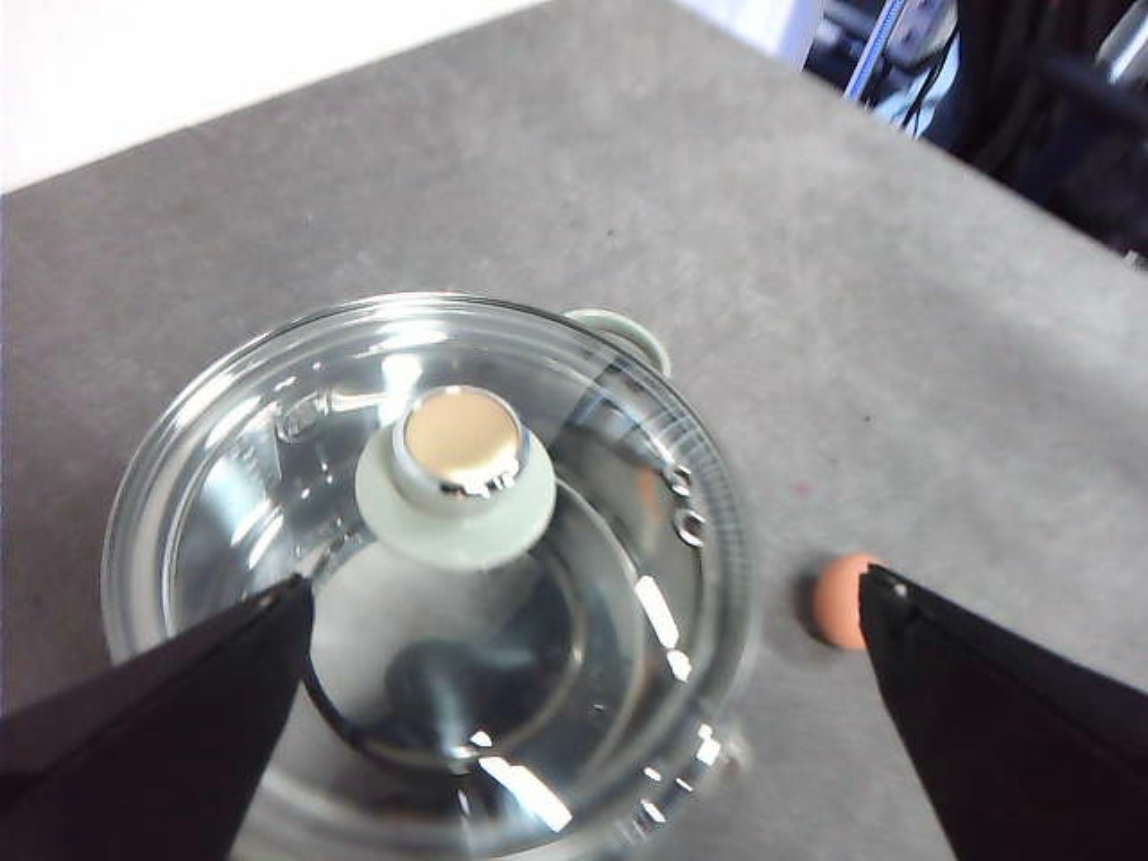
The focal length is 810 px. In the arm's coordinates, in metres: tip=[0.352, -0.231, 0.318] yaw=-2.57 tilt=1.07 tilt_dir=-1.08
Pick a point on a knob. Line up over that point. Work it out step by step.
Knob: at (452, 470)
Where the gripper would land: below the picture
Gap right in the picture ~ -0.030 m
Gap up in the picture ~ 0.098 m
Picture right, in the arm's axes = (cos(yaw), sin(yaw)) = (cos(-2.57), sin(-2.57)) = (-0.841, -0.541)
Picture up, in the arm's axes = (-sin(yaw), cos(yaw)) = (0.541, -0.841)
Move = gap right * picture right + gap up * picture up = -0.030 * (-0.841, -0.541) + 0.098 * (0.541, -0.841) = (0.078, -0.066) m
Target = tip + move = (0.352, -0.231) + (0.078, -0.066) = (0.430, -0.297) m
Length of the move = sqrt(0.078**2 + (-0.066)**2) = 0.102 m
Already lined up (within 0.02 m)? 0.102 >= 0.02, so no
